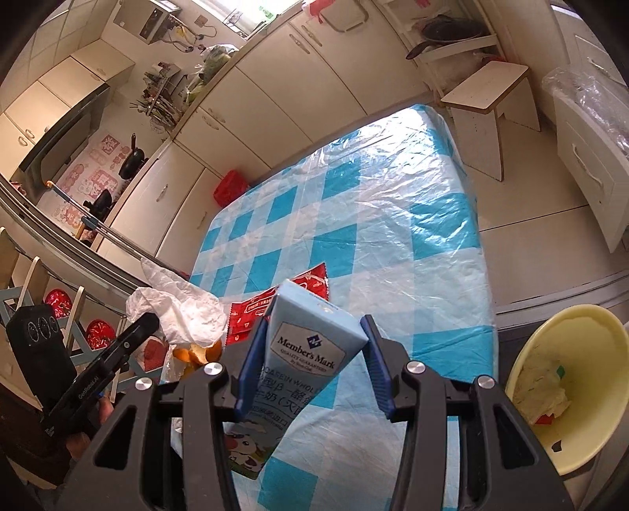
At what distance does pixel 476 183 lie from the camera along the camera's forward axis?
609 millimetres

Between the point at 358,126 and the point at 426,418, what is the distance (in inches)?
54.31

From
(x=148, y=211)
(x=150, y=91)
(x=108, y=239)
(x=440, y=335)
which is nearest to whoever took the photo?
(x=440, y=335)

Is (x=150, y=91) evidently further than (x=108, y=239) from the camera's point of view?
Yes

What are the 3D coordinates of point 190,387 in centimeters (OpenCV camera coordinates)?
(-4.1, 4.1, 6.4)

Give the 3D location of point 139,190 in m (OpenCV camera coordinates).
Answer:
(-1.048, -0.441, 1.125)

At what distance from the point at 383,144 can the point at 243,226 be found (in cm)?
27.3

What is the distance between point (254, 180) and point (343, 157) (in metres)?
1.48

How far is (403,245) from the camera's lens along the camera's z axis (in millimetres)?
186

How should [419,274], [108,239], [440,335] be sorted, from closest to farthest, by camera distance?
[440,335]
[419,274]
[108,239]

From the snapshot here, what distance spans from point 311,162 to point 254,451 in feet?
1.23

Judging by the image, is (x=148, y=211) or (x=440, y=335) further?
(x=148, y=211)

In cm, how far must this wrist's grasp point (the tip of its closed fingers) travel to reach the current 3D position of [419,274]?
8.8

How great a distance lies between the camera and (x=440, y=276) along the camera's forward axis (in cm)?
15.2

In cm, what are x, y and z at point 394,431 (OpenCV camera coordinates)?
(4.9, 10.3, 11.8)

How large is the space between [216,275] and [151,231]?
1.12 meters

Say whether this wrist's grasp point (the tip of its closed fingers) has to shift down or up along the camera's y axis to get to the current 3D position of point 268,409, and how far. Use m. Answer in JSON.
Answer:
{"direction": "down", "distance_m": 0.032}

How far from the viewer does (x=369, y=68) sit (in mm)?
840

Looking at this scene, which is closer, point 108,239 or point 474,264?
point 474,264

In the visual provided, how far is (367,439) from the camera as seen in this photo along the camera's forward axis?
0.12 metres

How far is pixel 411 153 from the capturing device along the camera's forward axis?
0.754 ft

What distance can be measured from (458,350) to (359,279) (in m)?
0.10

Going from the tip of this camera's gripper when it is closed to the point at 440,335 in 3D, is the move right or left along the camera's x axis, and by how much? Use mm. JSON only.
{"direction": "right", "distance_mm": 78}

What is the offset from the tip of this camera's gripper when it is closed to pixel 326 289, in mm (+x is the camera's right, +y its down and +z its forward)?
(9, -14, 86)

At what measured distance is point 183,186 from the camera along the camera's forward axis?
4.575 feet

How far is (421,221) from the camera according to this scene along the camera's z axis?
0.18 metres

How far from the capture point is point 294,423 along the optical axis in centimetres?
16.5
